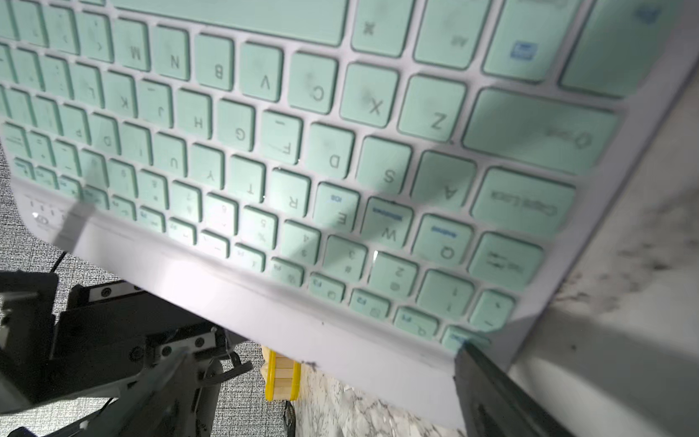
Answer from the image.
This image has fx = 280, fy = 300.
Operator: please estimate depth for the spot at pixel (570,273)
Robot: 7.8 cm
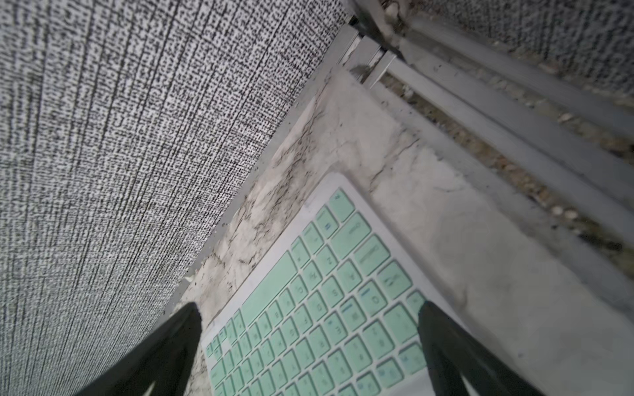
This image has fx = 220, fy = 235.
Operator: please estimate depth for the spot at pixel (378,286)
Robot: 13.0 cm
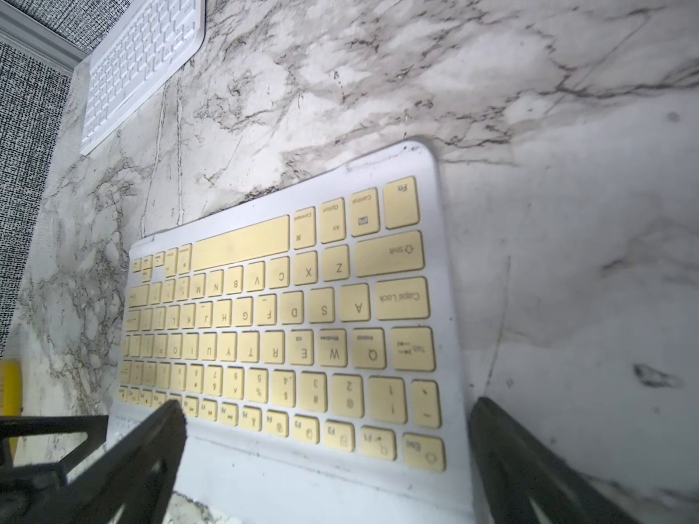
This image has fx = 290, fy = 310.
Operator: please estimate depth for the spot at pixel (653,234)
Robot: 8.5 cm
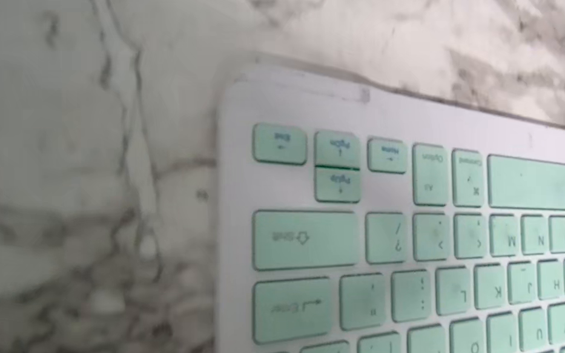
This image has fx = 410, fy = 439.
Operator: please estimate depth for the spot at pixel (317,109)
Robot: 12.0 cm
